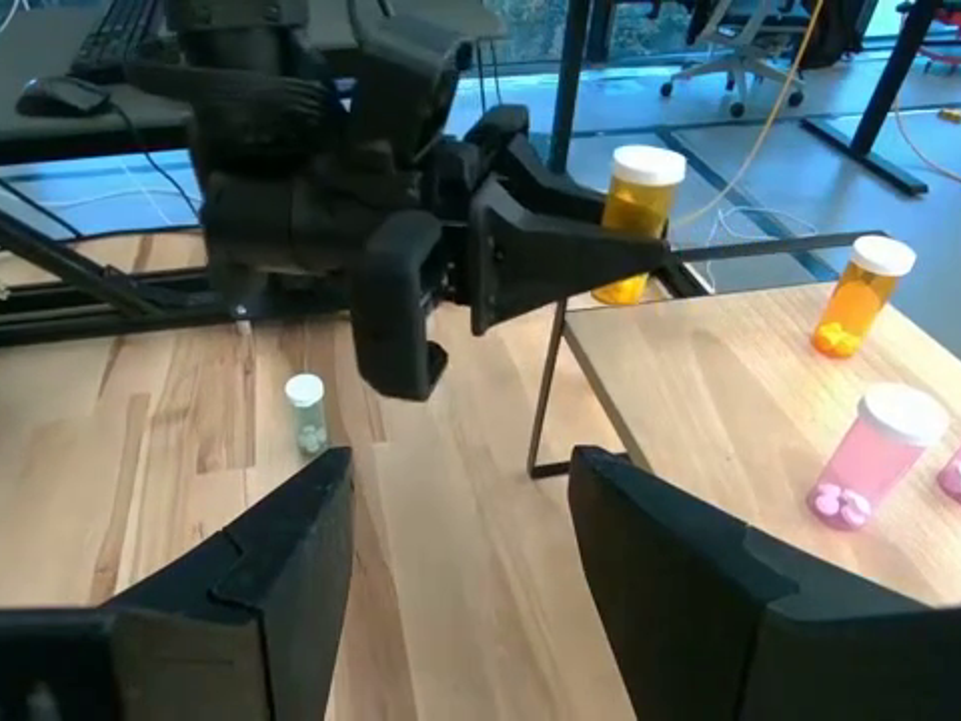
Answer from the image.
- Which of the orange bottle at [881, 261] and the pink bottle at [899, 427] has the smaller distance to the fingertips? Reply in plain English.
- Go with the pink bottle.
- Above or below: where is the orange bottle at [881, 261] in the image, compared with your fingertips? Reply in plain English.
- The orange bottle at [881, 261] appears above the fingertips in the image.
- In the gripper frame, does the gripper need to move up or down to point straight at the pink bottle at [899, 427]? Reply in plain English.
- The gripper should go down.
